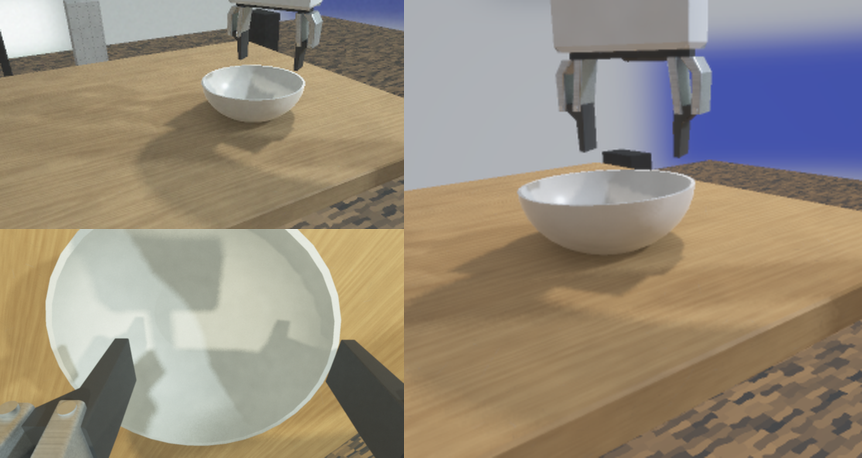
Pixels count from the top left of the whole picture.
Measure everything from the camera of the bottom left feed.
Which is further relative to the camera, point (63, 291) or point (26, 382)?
point (26, 382)

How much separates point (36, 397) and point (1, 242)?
140mm

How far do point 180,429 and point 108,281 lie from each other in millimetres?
114

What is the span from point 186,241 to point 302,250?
0.217ft

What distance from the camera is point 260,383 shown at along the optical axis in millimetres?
178

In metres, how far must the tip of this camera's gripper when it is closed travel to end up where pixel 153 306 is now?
0.092

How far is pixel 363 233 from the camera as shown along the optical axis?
0.482 ft

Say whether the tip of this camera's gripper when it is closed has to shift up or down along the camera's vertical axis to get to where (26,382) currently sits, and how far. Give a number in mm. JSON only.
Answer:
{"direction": "down", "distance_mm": 28}

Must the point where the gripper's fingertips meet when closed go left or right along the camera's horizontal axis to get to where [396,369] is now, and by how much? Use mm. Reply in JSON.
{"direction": "right", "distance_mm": 147}

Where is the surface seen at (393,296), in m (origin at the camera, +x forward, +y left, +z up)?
(0.166, -0.133, 0.033)

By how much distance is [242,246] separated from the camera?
13.7 cm

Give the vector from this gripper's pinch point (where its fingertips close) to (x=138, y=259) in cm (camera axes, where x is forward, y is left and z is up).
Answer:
(4.5, 5.2, 5.9)

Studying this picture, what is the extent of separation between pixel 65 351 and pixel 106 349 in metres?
0.031

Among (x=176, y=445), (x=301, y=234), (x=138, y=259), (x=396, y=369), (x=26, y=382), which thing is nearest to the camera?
(x=301, y=234)

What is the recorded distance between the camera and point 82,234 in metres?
0.103

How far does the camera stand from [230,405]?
0.604 ft

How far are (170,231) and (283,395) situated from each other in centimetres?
12.5

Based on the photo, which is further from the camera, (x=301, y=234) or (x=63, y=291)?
(x=63, y=291)

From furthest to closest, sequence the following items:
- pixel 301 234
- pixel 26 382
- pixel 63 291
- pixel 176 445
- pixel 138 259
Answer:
pixel 176 445
pixel 26 382
pixel 138 259
pixel 63 291
pixel 301 234

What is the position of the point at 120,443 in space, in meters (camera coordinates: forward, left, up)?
(0.261, 0.089, -0.109)

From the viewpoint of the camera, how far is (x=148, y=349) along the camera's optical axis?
0.613 feet

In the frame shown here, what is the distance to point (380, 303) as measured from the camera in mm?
169

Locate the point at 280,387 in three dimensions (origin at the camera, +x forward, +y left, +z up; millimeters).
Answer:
(166, -55, -30)

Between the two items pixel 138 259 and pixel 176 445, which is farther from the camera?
pixel 176 445

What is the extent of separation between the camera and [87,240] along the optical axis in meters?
0.109

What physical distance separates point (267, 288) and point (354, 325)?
78mm

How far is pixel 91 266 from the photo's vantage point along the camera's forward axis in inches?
5.11
